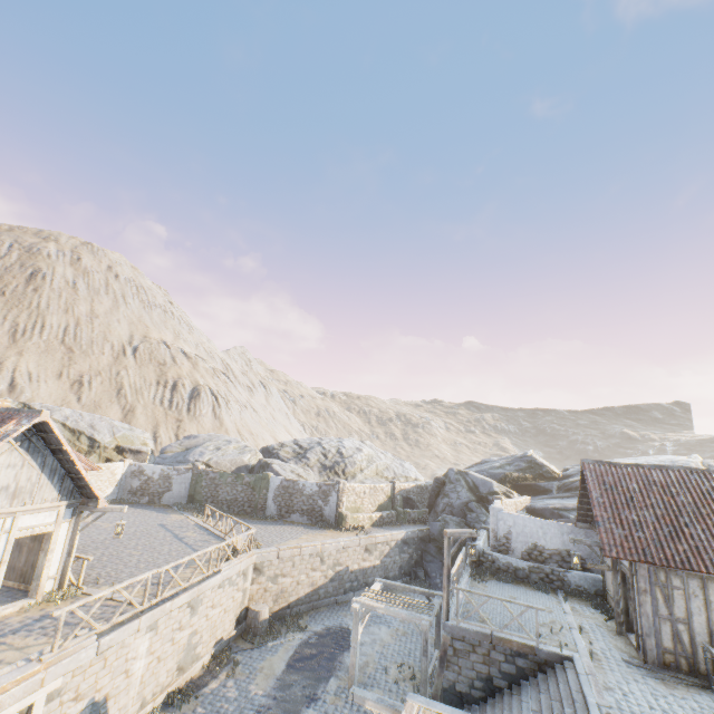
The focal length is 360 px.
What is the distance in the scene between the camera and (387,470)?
3881cm

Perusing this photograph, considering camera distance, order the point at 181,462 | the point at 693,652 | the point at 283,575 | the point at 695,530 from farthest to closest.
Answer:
the point at 181,462, the point at 283,575, the point at 695,530, the point at 693,652

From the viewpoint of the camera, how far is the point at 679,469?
1388cm

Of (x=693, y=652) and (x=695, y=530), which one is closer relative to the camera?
(x=693, y=652)

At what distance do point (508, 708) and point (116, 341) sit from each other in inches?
2845

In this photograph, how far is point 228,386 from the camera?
238 ft

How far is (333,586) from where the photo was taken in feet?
69.9

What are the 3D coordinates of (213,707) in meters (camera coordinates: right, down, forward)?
(-4.92, 12.05, 12.26)

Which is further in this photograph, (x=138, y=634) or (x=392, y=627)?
(x=392, y=627)

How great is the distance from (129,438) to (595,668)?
3629 centimetres

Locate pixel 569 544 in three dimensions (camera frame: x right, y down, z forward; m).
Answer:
(10.36, 9.17, 17.41)

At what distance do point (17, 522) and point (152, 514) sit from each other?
15.8 metres

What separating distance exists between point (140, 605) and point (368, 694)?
812 centimetres

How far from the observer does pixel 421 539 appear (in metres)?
27.1

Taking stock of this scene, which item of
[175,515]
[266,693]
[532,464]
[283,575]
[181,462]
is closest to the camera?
[266,693]

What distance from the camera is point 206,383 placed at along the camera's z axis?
6600 centimetres

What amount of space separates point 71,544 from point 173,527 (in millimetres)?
10548

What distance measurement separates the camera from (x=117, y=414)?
4947 cm

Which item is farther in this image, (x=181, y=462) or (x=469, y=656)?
(x=181, y=462)

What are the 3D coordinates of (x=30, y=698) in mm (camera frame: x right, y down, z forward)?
(-7477, 7835, 8180)

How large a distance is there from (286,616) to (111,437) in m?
22.7

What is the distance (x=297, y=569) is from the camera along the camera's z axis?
19.9 metres

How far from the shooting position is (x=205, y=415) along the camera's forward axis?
57531 millimetres
